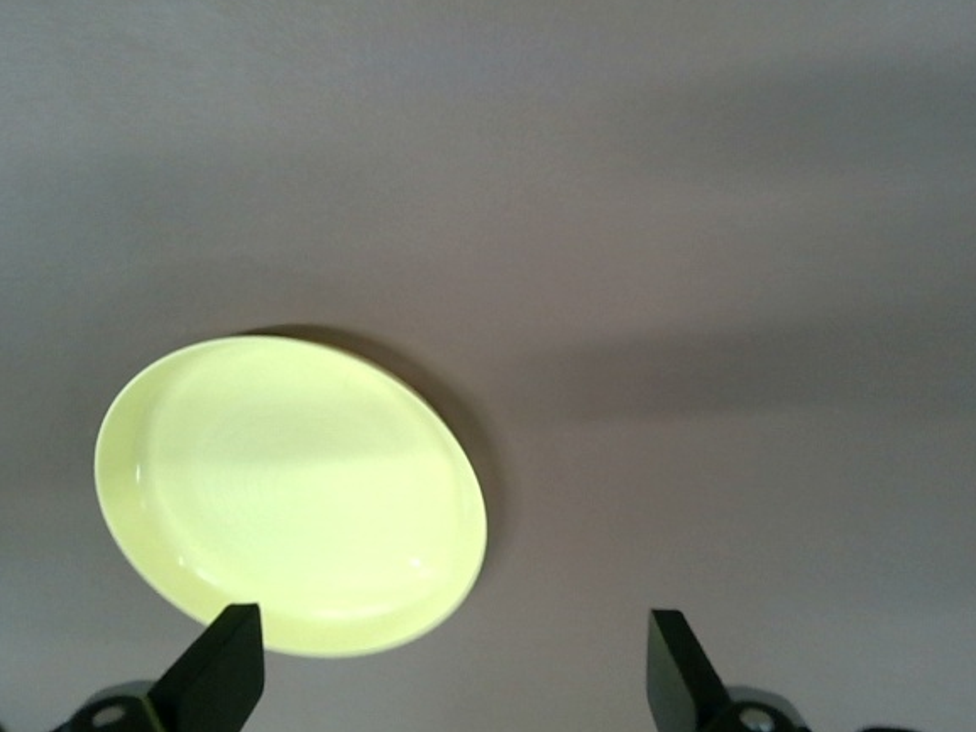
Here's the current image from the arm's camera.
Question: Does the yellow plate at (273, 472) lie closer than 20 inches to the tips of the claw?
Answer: Yes

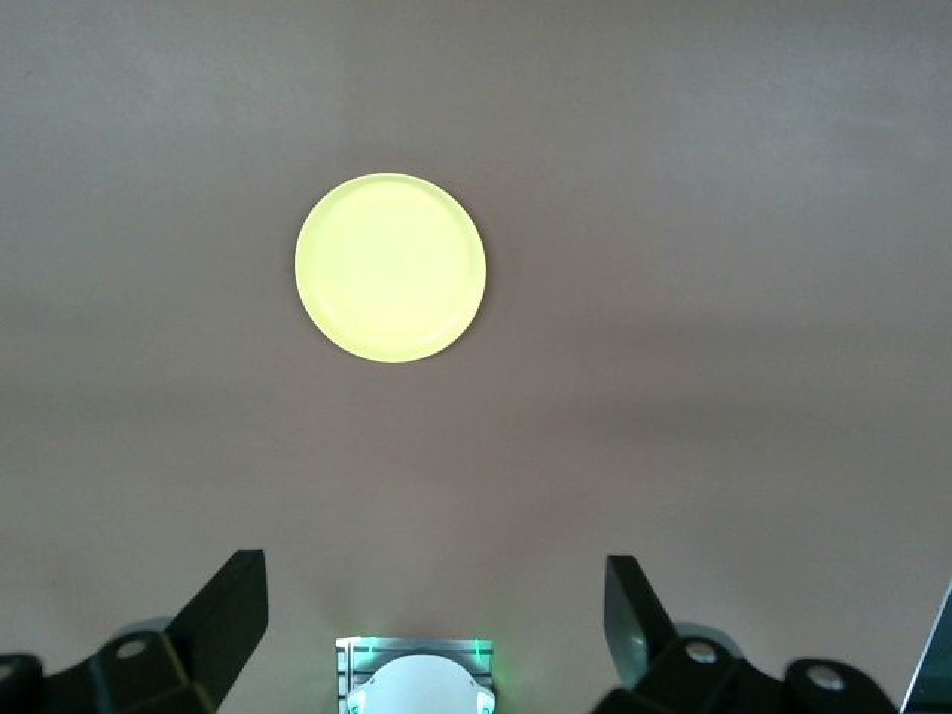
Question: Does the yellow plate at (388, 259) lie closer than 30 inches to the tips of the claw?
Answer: Yes

